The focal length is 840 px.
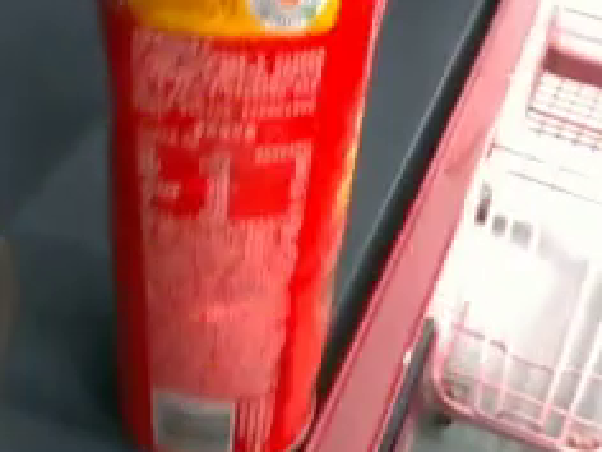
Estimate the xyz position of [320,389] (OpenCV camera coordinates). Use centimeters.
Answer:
(0.7, 6.1, 30.6)

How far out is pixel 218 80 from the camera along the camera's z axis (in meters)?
0.171

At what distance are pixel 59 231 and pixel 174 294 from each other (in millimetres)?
148

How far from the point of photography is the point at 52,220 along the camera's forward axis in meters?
0.352

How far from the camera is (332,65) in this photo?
177mm

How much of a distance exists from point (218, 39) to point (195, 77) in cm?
1.1

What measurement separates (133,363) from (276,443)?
5.5 centimetres

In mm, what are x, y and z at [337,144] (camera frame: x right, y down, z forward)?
(8, -18, 196)

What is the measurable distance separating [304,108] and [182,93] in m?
0.026

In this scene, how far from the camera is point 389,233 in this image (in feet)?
1.195

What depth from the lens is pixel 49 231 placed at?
348 mm

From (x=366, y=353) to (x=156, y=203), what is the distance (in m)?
0.147

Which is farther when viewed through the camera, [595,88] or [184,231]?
[595,88]

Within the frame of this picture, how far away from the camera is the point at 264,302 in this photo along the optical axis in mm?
219

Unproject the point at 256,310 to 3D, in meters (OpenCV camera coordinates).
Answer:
(-0.012, 0.023, 0.221)

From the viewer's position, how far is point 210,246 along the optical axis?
203 millimetres

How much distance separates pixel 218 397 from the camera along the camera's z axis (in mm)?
241

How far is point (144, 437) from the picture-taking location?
0.266 m

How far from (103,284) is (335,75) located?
18.1cm
